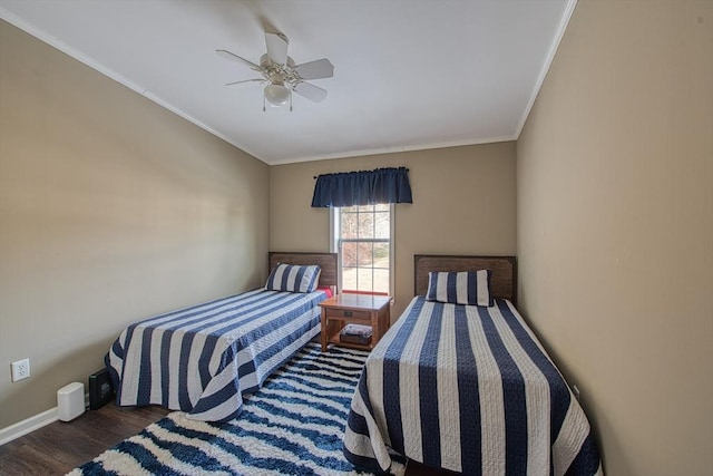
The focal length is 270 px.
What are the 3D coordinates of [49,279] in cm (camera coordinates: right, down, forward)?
(-204, 27, 176)

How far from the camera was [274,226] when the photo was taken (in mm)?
3949

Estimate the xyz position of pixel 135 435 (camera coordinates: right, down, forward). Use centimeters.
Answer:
(-136, 122, 163)

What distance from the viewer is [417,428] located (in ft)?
4.30

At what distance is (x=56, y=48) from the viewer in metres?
1.76

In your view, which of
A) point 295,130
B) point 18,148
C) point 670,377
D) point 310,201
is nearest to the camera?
point 670,377

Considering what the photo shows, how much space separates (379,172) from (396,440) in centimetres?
273

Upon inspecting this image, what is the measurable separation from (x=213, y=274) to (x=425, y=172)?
275cm

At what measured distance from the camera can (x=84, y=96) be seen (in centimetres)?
193

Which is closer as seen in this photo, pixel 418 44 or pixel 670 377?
pixel 670 377

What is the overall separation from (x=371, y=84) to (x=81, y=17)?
181 cm

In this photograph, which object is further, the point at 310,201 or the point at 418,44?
the point at 310,201

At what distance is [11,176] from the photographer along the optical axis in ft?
5.26

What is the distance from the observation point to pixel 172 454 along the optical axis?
1480 millimetres

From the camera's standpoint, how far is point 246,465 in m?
1.41

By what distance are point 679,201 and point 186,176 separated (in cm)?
331

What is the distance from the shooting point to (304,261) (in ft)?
12.2

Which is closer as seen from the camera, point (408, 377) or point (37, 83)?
point (408, 377)

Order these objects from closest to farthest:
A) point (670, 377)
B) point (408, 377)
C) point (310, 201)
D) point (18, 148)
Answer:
point (670, 377), point (408, 377), point (18, 148), point (310, 201)

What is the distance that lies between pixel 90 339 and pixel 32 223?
2.94 feet

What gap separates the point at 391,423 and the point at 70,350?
2.25 meters

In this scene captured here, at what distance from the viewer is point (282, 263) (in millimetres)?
3670

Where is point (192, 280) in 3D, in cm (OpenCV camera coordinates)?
(-171, 44, 275)
